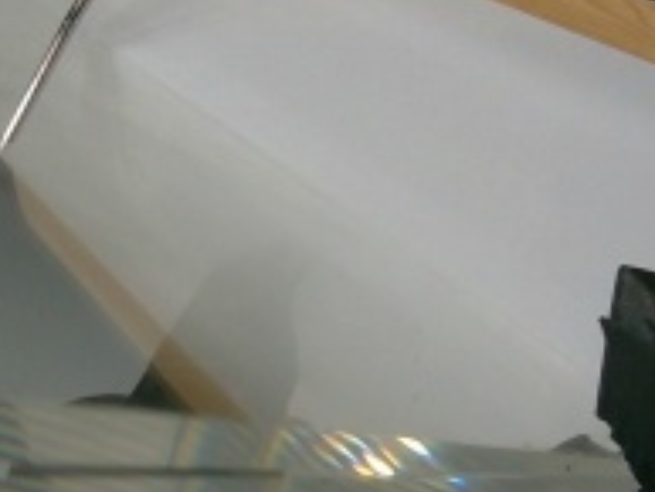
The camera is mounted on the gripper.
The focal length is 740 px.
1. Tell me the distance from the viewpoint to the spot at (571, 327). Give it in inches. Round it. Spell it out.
eight inches
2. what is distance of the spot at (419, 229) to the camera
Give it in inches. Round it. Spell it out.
ten inches
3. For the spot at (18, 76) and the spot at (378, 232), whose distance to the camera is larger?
the spot at (18, 76)
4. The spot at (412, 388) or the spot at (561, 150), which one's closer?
the spot at (412, 388)
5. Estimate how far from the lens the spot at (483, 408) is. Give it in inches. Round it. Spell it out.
eight inches
